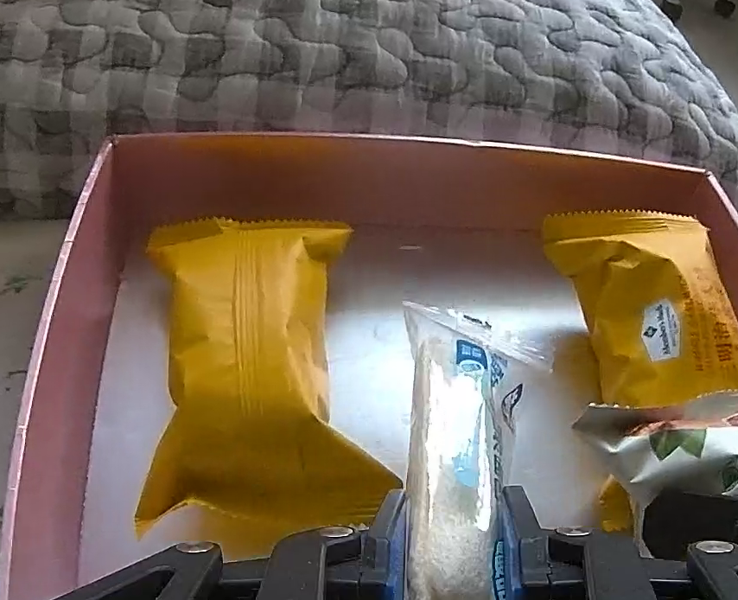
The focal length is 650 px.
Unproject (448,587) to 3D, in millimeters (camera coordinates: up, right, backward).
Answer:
(-56, 14, -117)

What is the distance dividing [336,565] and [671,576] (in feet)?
0.168

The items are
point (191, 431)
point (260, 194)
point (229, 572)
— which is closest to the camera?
point (229, 572)

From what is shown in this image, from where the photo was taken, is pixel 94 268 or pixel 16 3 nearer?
pixel 94 268

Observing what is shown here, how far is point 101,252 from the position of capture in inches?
8.63

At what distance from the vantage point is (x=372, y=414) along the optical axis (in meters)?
0.215

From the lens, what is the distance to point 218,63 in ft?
0.794

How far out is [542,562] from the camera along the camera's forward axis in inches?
3.72

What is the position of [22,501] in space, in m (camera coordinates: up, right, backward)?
(-0.048, -0.089, -0.140)

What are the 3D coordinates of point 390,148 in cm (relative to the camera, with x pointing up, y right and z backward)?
(5.7, 0.7, -24.0)

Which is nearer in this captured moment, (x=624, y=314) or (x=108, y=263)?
(x=624, y=314)

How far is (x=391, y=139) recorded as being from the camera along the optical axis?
9.36 inches

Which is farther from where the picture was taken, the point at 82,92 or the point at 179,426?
the point at 82,92

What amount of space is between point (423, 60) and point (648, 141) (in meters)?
0.108

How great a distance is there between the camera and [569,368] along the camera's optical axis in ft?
0.771

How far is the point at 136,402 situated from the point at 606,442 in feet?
0.490

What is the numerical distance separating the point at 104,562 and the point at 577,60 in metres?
0.271

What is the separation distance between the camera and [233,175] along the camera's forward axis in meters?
0.240

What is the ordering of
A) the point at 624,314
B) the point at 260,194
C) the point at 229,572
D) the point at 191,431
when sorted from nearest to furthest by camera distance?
the point at 229,572, the point at 191,431, the point at 624,314, the point at 260,194

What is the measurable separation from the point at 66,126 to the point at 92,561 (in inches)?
6.37

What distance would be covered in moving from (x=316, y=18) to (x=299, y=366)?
0.157 meters

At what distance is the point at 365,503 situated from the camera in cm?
16.7

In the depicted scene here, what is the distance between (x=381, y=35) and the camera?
255 mm
